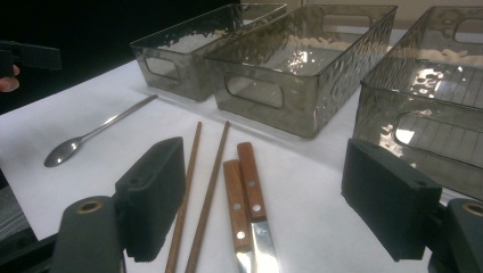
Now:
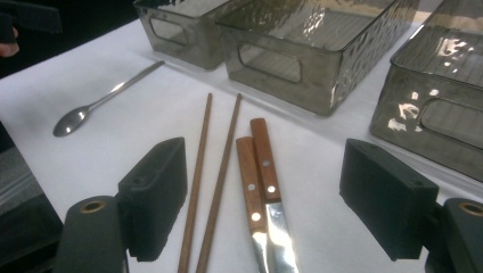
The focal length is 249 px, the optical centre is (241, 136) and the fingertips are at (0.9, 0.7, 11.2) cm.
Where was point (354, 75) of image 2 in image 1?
[334, 100]
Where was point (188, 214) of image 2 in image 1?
[174, 235]
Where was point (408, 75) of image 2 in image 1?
[377, 94]
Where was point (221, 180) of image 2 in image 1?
[208, 201]
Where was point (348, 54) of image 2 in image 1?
[324, 79]
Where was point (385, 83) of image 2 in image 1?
[359, 103]
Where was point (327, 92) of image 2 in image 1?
[309, 116]
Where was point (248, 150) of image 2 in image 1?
[235, 172]
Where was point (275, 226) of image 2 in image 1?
[260, 244]
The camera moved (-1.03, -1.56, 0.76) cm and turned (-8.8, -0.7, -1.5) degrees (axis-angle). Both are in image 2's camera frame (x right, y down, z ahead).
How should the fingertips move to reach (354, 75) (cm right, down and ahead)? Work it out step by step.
Same point in image 1: (334, 100)
Lens distortion: small
With the camera's turn undone = (334, 100) rotated by (8.8, 0.7, 1.5) degrees = (342, 62)
Disparity in y = 62 − 75 = -13 px
Pixels from centre = 62 − 136 = -74 px
Depth = (focal length × move down − pixels from centre × move ahead) ÷ disparity = (249 × (-1.56) − (-74) × 0.76) ÷ (-13) = (-388.44 − (-56.24)) ÷ (-13) = -332.2 ÷ (-13) = 25.6 cm
Right of the camera = (x − centre x) × depth ÷ focal length = (354 − 241) × 25.6 ÷ 249 = 11.6 cm
Down from the camera = (y − centre y) × depth ÷ focal length = (75 − 136) × 25.6 ÷ 249 = -6.3 cm
From the fingertips = (right, down, depth) − fingertips = (11.6, -6.3, 25.6) − (0.9, 0.7, 11.2) = (10.7, -7.0, 14.4) cm
Between the fingers? no
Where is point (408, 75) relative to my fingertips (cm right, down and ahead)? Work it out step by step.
Same point in image 1: (377, 94)
Lens distortion: small
With the camera's turn undone = (377, 94) rotated by (8.8, 0.7, 1.5) degrees = (388, 57)
Disparity in x = 388 − 408 = -20 px
Pixels from centre = 388 − 241 = 147 px
Depth = (focal length × move right − pixels from centre × move ahead) ÷ disparity = (249 × (-1.03) − 147 × 0.76) ÷ (-20) = (-256.47 − 111.72) ÷ (-20) = -368.19 ÷ (-20) = 18.4 cm
Right of the camera ≈ 12.5 cm
Down from the camera ≈ -4.6 cm
From the fingertips = (right, down, depth) − fingertips = (12.5, -4.6, 18.4) − (0.9, 0.7, 11.2) = (11.6, -5.3, 7.2) cm
Between the fingers? no
